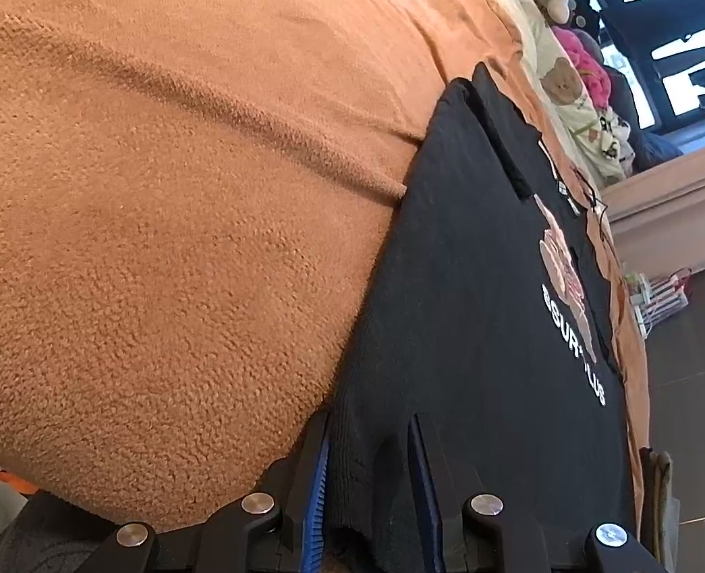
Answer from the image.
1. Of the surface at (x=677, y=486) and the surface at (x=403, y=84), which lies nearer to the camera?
surface at (x=403, y=84)
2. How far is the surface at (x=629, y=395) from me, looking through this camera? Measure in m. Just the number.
0.711
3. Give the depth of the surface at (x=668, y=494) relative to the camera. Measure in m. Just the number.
0.582
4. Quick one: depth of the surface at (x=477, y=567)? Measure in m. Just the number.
0.058
